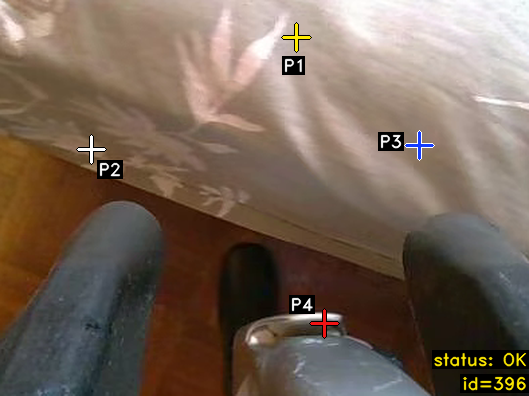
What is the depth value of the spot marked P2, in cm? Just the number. 38.5
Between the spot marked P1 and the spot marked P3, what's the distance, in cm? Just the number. 7.8
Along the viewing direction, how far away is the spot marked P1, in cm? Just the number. 25.4
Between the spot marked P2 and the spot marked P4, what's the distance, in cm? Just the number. 20.4
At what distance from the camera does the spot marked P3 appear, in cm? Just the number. 26.4
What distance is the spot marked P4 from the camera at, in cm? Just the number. 37.2
